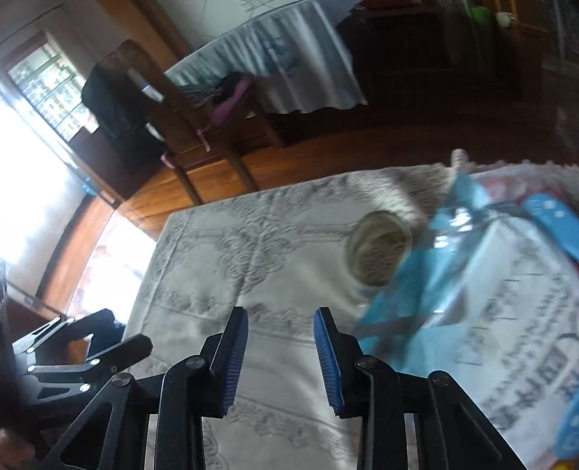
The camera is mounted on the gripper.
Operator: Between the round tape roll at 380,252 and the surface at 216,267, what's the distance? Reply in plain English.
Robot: 0.263 m
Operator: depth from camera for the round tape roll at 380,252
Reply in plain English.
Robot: About 0.308 m.
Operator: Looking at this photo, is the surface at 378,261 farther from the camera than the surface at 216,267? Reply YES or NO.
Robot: NO.
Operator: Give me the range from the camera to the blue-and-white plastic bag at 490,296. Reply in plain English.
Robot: Estimated at 0.166 m.
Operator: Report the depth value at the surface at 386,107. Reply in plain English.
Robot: Close to 1.167 m.
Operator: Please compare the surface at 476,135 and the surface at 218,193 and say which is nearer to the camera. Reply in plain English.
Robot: The surface at 476,135, I think.
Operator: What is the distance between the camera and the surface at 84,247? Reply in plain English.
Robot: About 2.218 m.
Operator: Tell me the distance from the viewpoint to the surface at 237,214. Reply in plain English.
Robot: Close to 0.468 m.
